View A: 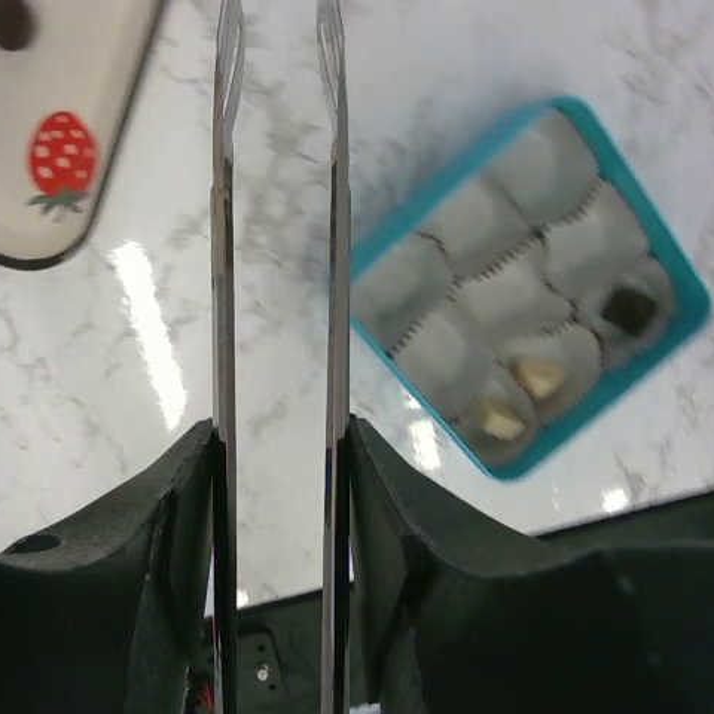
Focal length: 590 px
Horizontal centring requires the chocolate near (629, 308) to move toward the left.
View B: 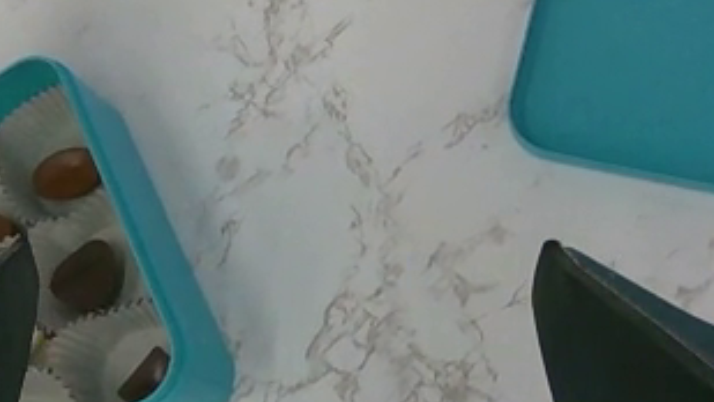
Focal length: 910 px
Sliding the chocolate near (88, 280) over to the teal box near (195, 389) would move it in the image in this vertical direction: down.
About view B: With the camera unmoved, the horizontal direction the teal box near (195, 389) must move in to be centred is right.
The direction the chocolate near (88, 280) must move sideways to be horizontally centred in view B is right.
